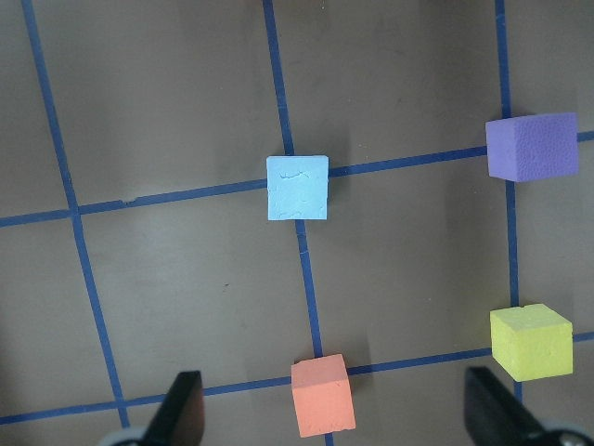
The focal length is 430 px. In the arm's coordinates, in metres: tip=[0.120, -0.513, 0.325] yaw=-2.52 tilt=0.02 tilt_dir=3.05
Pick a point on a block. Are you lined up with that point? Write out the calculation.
Block: at (531, 336)
Spot straight below the gripper: (305, 237)
Error right in the picture ≈ 0.232 m
Error up in the picture ≈ -0.102 m
Picture right, in the arm's axes = (cos(yaw), sin(yaw)) = (cos(-2.52), sin(-2.52)) = (-0.813, -0.582)
Picture up, in the arm's axes = (-sin(yaw), cos(yaw)) = (0.582, -0.813)
Move = error right × picture right + error up × picture up = 0.232 × (-0.813, -0.582) + (-0.102) × (0.582, -0.813) = (-0.248, -0.052) m
Target = tip + move = (0.120, -0.513) + (-0.248, -0.052) = (-0.128, -0.565) m
Length of the move = √((-0.248)² + (-0.052)²) = 0.253 m
Lined up (within 0.02 m)? 0.253 ≥ 0.02, so no
